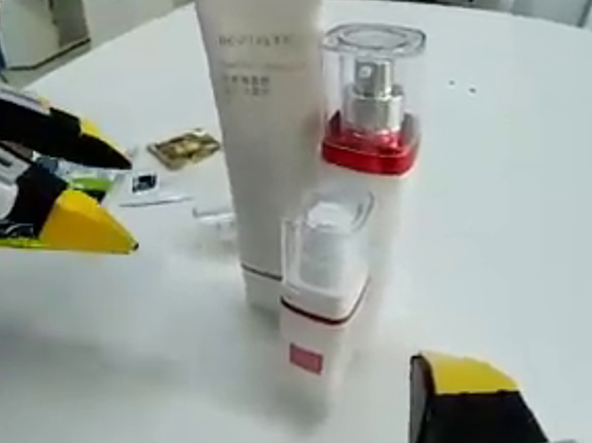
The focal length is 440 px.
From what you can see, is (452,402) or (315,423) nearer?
(452,402)

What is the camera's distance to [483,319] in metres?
0.255

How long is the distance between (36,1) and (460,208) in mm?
3802

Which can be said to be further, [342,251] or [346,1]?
[346,1]

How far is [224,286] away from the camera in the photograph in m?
0.282

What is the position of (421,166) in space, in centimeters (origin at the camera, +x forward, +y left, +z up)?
(39.2, -11.7, 4.8)

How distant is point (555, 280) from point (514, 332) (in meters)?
0.063

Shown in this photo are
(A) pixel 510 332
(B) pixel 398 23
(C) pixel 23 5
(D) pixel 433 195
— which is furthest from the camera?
(C) pixel 23 5

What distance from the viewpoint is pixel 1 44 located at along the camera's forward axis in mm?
2889

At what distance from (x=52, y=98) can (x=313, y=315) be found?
1.973ft

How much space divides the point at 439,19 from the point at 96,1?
2583mm

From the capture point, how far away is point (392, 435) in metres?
0.200

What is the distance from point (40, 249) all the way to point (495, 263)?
1.138 feet

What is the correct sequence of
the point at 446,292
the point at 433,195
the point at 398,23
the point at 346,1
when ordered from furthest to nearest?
the point at 346,1 > the point at 398,23 > the point at 433,195 > the point at 446,292

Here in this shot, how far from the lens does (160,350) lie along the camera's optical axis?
9.49 inches

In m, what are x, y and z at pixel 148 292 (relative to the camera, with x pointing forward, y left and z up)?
(0.277, 0.097, -0.049)

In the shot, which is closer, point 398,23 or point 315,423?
point 315,423

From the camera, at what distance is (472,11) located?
3.054 ft

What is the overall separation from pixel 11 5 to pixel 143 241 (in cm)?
361.6

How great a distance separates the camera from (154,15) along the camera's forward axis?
8.059 ft

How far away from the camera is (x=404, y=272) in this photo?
290 mm

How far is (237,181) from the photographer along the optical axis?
0.216 m

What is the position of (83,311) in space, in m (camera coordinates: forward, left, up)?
(0.260, 0.136, -0.063)
